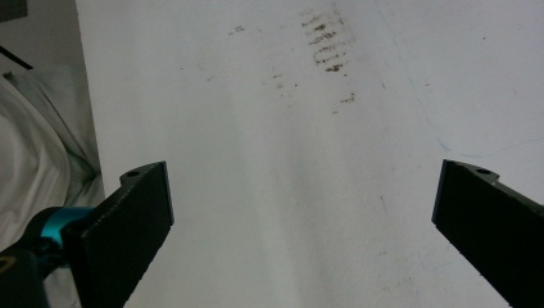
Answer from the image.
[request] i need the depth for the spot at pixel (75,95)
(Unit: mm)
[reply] 398
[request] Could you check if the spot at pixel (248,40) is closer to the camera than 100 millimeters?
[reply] no
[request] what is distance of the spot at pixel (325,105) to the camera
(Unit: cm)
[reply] 25.5
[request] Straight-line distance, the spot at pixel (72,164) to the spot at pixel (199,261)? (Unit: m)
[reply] 0.293
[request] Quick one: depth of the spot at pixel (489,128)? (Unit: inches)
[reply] 9.4
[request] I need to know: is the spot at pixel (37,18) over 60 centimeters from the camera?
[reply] yes
